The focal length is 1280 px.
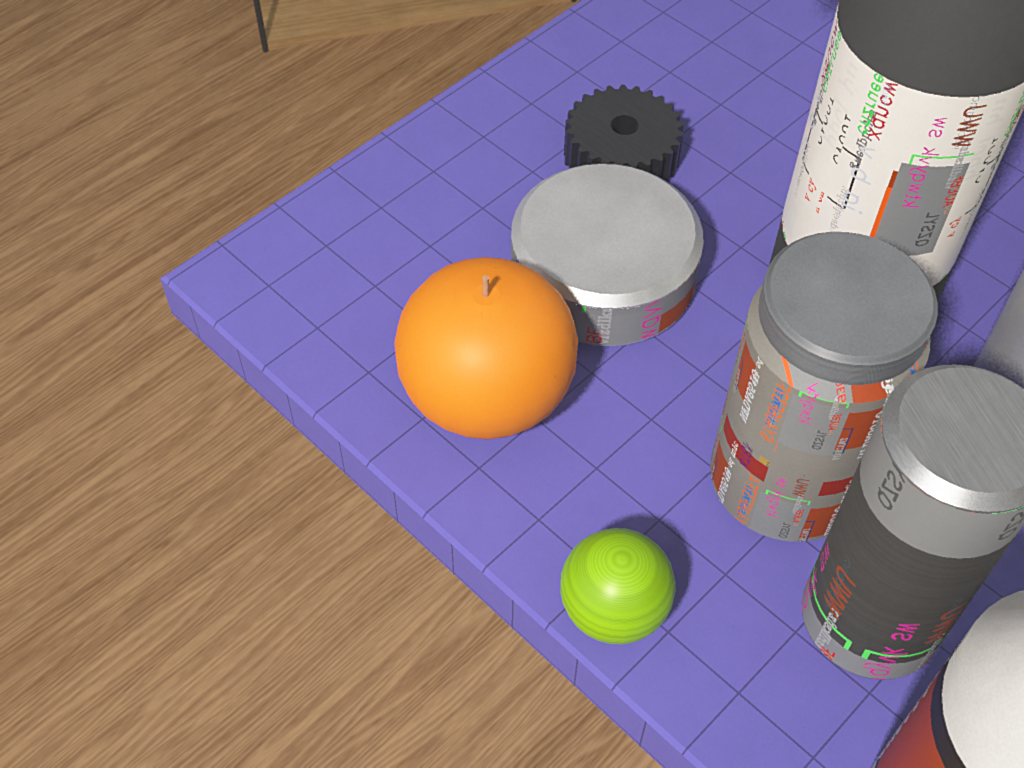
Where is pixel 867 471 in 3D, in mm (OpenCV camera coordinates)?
(112, 28, 402)

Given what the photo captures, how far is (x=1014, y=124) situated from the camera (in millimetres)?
472

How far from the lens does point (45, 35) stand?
6.939 feet

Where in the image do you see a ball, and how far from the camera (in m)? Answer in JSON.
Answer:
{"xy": [617, 586], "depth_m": 0.455}

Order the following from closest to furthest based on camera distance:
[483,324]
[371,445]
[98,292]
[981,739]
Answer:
[981,739] < [483,324] < [371,445] < [98,292]

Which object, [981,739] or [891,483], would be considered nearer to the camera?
[981,739]

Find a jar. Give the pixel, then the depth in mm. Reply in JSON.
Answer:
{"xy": [817, 378], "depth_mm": 426}

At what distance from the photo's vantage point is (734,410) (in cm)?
47.3

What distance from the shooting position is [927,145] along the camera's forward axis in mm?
462

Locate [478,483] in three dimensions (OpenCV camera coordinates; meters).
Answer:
(-0.014, 0.041, 0.526)

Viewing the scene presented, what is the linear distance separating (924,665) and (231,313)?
0.328 m

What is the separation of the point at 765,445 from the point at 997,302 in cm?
18.8

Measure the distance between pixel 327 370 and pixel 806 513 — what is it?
0.213 meters

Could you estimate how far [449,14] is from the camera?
7.008 ft

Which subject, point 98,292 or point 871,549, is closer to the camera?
point 871,549

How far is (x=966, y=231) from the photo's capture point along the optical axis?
0.519 metres

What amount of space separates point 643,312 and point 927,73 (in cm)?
15.8

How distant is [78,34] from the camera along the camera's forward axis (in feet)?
6.947

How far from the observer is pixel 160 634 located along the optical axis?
1.502 metres
